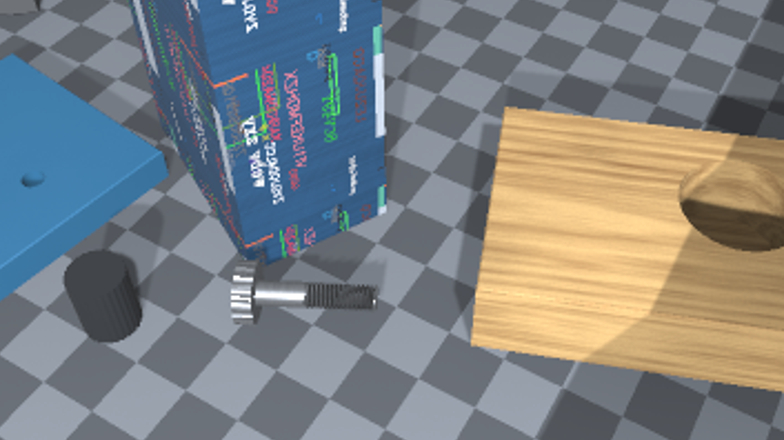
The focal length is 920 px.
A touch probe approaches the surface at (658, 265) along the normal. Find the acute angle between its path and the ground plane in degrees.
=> 90
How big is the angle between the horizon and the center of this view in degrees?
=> 49
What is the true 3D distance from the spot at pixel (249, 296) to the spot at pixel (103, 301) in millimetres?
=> 41
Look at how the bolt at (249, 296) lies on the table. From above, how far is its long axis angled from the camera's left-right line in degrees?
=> 4
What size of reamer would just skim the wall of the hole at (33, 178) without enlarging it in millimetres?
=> 8
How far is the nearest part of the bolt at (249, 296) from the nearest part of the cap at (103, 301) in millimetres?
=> 30
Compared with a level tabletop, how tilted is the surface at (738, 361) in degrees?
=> 90
